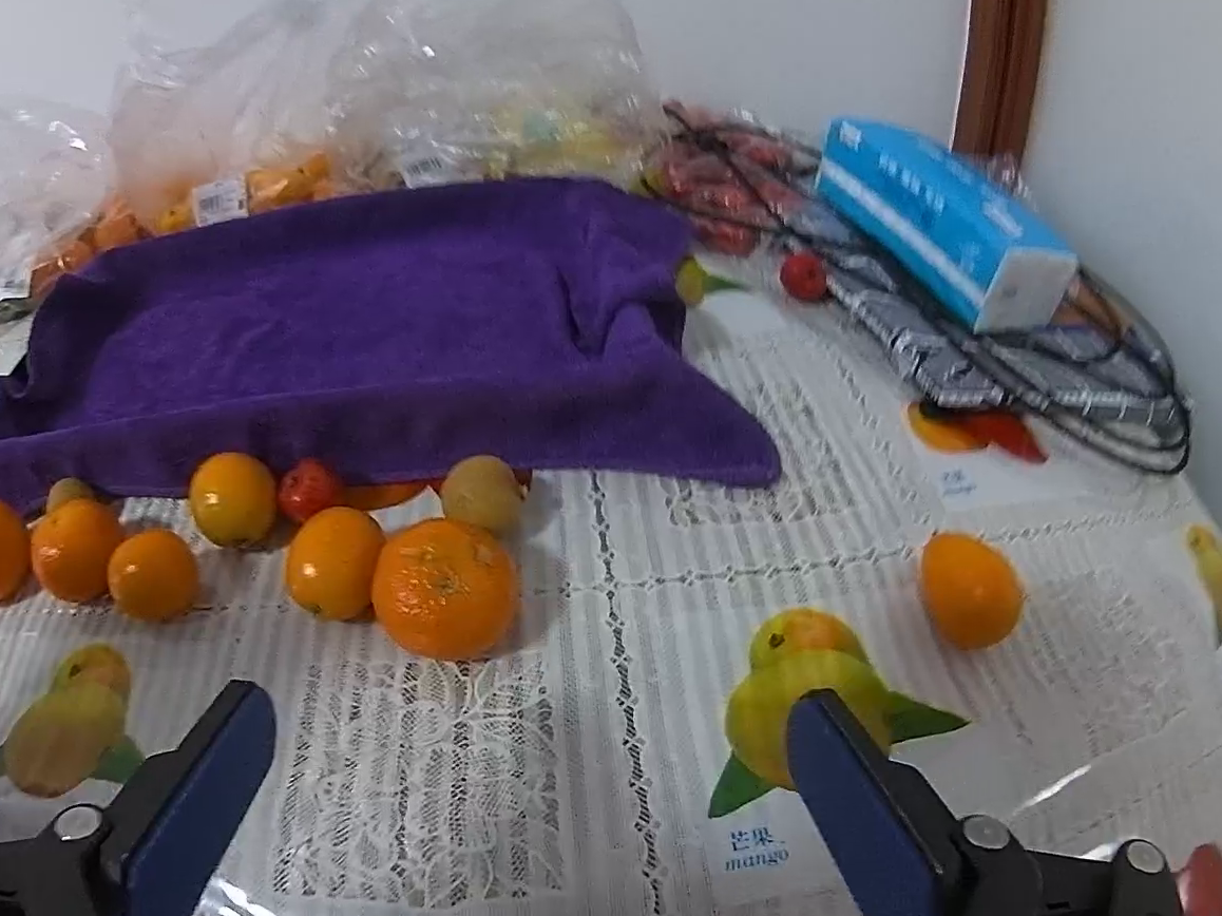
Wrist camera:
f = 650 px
Operator: Would pulling the blue tissue pack to the right bring it closer to the centre of the photo?
Robot: no
Operator: In 'from the camera, the blue tissue pack is on the ___ of the little orange seen at (x=443, y=594)', which option is incorrect, left or right?
Robot: left
Operator: Between saying the red fruit seen at (x=308, y=484) is on the photo's right and saying it is on the photo's left, which is accurate, the first or the second?
Robot: the second
